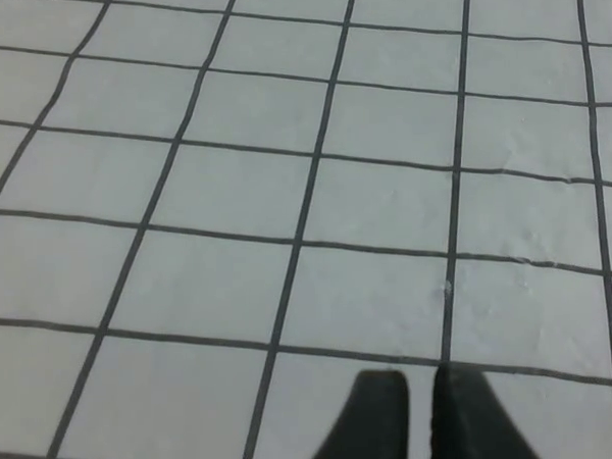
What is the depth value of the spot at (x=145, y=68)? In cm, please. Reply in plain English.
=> The depth of the spot at (x=145, y=68) is 35.4 cm.
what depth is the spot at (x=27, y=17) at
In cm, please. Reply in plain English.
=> The spot at (x=27, y=17) is at a depth of 37.6 cm.
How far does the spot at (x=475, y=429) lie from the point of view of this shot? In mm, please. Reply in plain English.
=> From the lens, the spot at (x=475, y=429) is about 96 mm away.
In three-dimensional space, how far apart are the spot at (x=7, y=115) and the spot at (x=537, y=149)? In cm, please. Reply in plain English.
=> Measured in 3D, the distance from the spot at (x=7, y=115) to the spot at (x=537, y=149) is 18.7 cm.
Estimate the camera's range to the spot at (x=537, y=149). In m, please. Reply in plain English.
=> The spot at (x=537, y=149) is at a depth of 0.319 m.
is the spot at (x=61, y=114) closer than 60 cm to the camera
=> Yes.
